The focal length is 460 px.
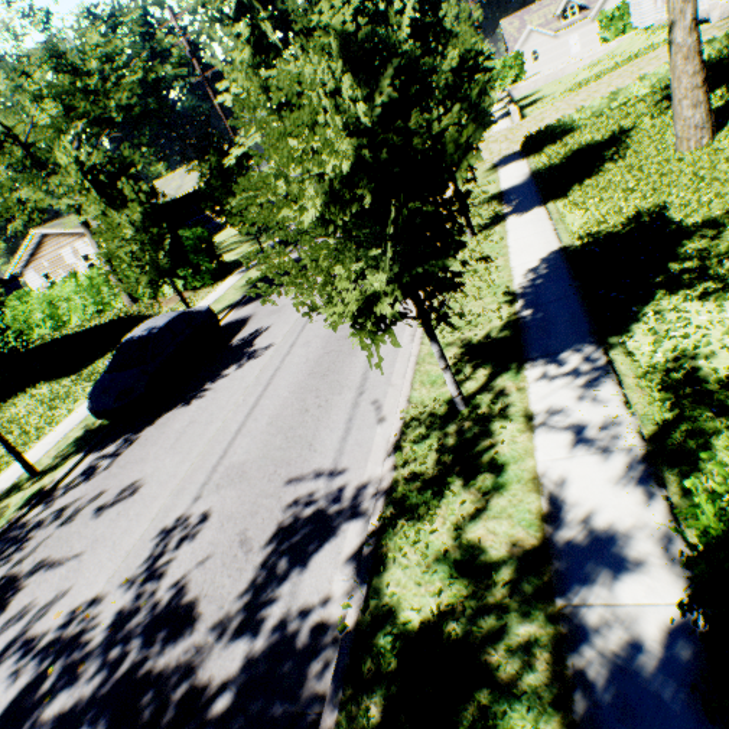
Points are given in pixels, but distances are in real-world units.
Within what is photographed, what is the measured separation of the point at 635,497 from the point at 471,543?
1.73 m

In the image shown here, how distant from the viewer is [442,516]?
18.2ft

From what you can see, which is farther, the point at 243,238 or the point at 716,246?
the point at 243,238

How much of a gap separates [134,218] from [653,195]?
49.9ft

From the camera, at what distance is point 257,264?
2406cm

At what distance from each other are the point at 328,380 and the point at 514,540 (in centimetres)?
572

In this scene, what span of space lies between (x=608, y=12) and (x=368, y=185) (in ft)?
216

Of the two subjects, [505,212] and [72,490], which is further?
[505,212]

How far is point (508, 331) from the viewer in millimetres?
8350

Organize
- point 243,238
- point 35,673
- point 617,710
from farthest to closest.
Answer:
point 243,238
point 35,673
point 617,710

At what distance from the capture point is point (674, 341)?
21.0ft

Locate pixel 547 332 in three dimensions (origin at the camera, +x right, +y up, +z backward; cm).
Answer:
(311, 55, -782)

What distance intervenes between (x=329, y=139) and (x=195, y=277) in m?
24.0

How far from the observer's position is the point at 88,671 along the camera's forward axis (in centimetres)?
595

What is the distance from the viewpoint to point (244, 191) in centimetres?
2159

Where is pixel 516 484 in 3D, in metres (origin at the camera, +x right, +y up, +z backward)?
(1.77, -1.39, -5.49)

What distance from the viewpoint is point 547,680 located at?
379 centimetres

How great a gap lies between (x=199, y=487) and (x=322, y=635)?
14.1 ft

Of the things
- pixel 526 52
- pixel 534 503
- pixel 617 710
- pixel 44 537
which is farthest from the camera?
pixel 526 52

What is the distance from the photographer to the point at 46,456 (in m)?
12.7

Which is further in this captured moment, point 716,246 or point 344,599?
point 716,246

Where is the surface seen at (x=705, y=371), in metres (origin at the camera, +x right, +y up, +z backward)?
(4.20, -0.08, -5.71)

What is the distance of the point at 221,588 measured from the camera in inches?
244
